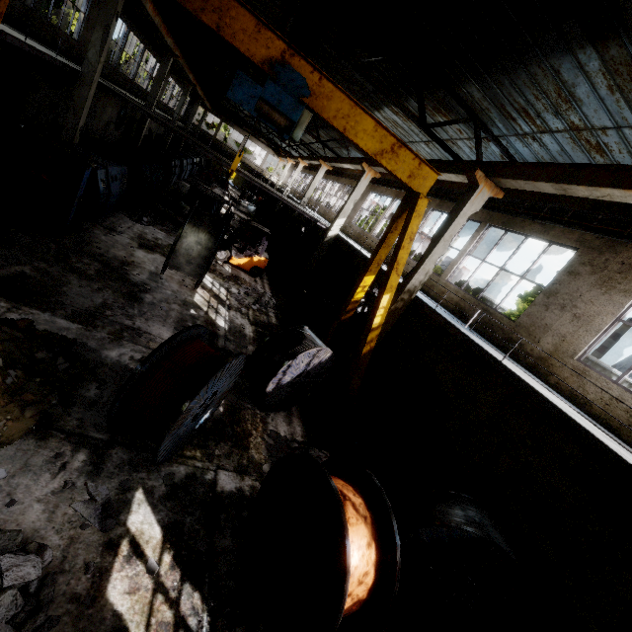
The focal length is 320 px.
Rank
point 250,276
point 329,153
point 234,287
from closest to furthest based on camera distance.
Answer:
point 234,287 < point 250,276 < point 329,153

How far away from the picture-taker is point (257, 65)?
6.53 metres

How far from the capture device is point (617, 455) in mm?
4766

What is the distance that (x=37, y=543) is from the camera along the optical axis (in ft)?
11.5

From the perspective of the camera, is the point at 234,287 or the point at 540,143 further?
the point at 234,287

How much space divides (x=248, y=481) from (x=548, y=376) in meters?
7.88

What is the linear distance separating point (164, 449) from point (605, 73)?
1025cm

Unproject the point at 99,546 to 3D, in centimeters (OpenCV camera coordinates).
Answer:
(-262, 278, 381)

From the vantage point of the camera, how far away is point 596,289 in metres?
8.16

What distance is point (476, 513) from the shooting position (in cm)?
516

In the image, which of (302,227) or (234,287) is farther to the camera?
(302,227)

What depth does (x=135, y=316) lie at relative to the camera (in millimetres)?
8047

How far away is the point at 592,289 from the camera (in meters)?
8.25

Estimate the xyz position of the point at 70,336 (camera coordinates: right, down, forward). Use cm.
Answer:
(-491, 41, 632)

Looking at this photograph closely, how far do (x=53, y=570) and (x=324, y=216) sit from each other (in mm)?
29017

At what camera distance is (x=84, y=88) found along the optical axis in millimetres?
12859

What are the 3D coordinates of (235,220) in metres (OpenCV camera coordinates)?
(-6.91, -8.18, 27.12)

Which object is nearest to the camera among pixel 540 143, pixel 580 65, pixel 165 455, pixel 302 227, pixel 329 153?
pixel 165 455

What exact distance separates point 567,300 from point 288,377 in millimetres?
7846

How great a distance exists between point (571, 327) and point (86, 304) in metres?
12.1

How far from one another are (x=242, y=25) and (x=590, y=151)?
892cm

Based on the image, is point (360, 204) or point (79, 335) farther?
point (360, 204)

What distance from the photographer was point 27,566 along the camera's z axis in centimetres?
323
